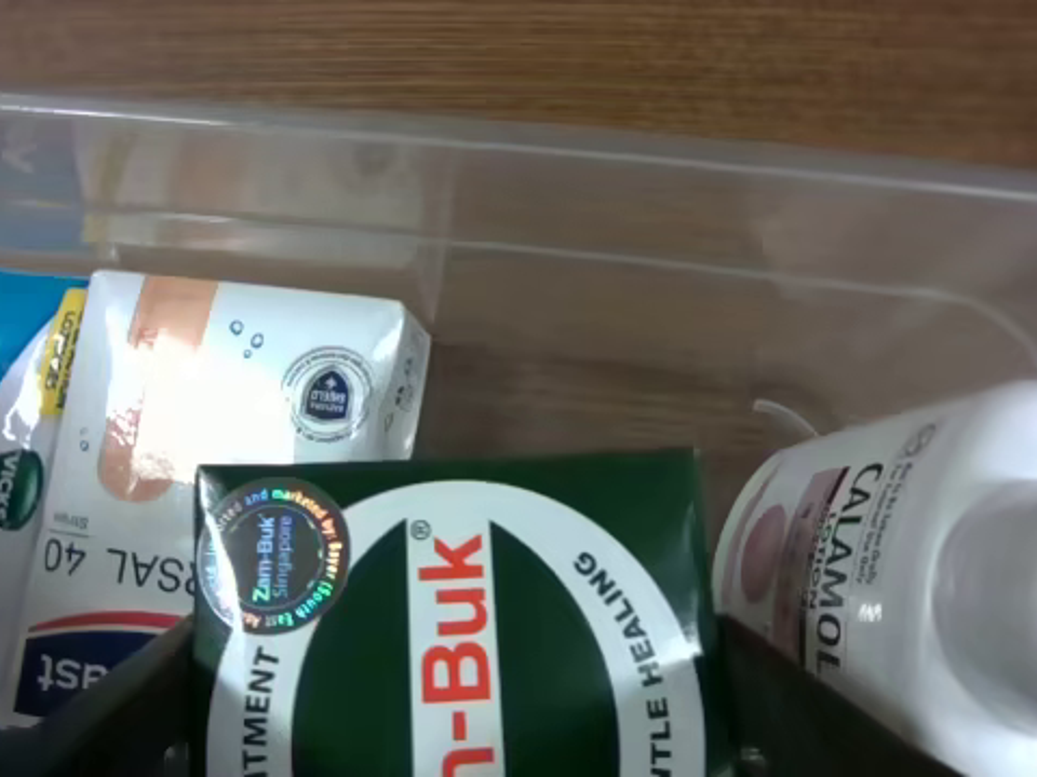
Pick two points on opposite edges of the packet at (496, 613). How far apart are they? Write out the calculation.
True span ≈ 6.0 cm
Edge pixels: (197, 615), (709, 612)
Span in pixels = √((709 - 197)² + (615 - 612)²) = 512 px
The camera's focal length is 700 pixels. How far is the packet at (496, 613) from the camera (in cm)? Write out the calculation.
Distance = focal length · true span / span in pixels = 700 · 6.0 / 512 = 8.2 cm
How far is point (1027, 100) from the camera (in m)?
0.21
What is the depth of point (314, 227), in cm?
22.0
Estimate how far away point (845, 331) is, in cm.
19.8
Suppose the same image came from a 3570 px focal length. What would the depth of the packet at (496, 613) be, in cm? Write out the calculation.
Distance = focal length · true span / span in pixels = 3570 · 6.0 / 512 = 41.8 cm
